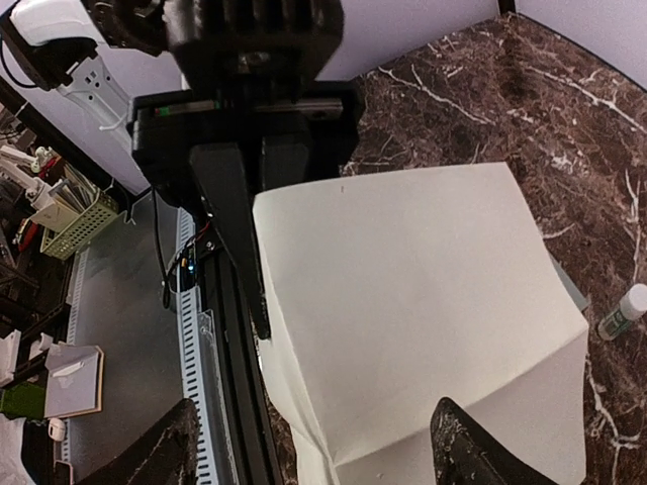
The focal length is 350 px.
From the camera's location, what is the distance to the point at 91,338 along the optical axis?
579 millimetres

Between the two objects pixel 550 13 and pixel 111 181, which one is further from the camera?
pixel 111 181

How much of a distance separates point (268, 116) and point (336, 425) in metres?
0.113

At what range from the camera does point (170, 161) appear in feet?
0.425

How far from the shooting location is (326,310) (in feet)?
0.368

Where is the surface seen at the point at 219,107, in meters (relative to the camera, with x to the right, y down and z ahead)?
(-0.037, -0.053, 0.125)

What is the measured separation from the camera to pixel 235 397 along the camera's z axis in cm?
39.2

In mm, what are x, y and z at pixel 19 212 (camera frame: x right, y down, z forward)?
(-2736, -286, 2409)

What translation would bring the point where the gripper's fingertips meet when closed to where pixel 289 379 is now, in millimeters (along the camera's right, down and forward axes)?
(-9, -5, 20)

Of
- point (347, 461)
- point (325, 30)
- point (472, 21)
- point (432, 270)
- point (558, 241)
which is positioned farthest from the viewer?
point (472, 21)

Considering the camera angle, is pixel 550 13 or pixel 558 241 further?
pixel 550 13

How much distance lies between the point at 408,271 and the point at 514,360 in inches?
2.16

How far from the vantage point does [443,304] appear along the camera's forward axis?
11.5 cm

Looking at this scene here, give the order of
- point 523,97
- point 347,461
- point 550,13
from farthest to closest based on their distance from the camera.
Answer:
1. point 550,13
2. point 523,97
3. point 347,461

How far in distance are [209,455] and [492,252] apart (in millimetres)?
402

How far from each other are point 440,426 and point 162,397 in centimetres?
46.5

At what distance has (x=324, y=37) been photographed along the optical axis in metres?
0.072

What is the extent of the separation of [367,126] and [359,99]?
0.427 metres

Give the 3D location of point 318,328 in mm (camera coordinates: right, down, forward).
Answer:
(2, 28, 110)

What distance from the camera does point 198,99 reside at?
12.4 centimetres

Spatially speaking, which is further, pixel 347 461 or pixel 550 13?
pixel 550 13

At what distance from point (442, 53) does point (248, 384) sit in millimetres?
651

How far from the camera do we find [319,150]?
167 millimetres

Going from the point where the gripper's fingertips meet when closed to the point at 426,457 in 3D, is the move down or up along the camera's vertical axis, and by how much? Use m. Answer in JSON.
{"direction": "down", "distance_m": 0.019}

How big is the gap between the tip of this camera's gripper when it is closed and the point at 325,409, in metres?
0.007

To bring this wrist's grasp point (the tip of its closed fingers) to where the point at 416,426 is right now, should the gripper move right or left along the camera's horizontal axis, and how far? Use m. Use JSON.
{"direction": "right", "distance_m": 0.032}

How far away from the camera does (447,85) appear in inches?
20.24
